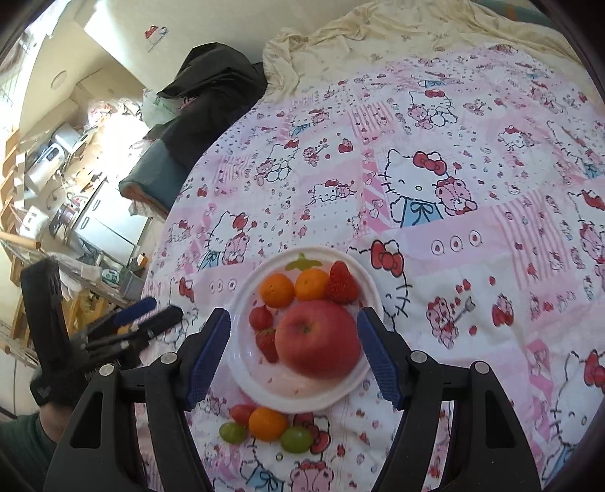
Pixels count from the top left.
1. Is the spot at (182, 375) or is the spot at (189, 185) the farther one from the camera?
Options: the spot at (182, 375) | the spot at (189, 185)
the spot at (189, 185)
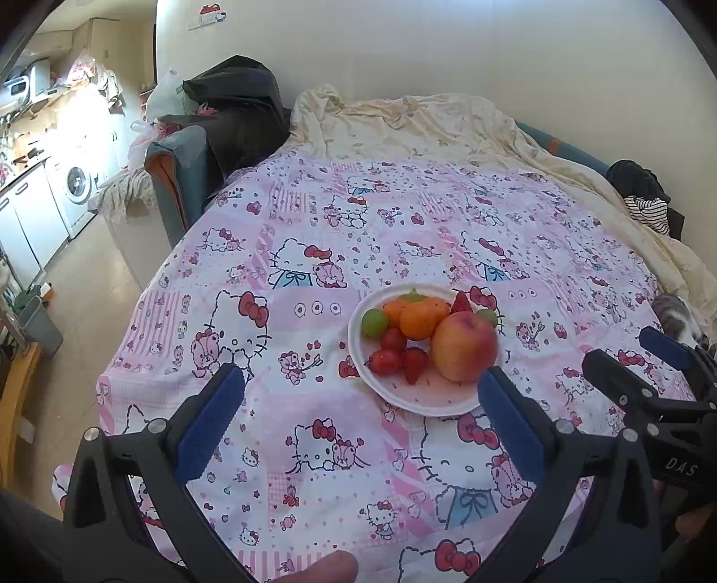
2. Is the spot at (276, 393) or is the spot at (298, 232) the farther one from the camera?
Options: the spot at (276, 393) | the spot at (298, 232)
the spot at (298, 232)
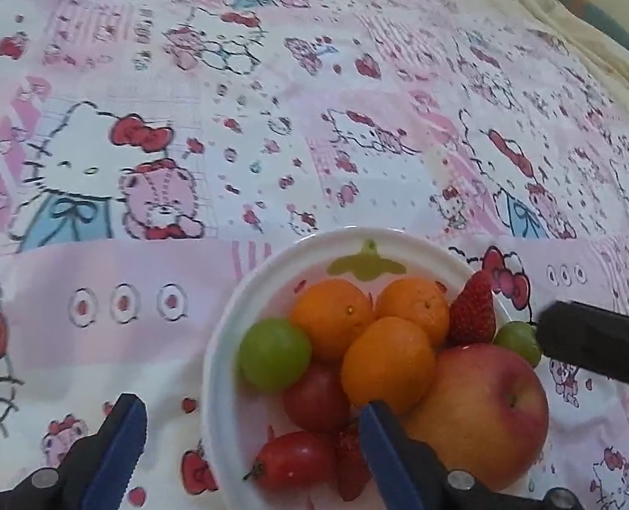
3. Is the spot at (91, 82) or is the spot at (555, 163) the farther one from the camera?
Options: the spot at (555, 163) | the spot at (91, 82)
the spot at (555, 163)
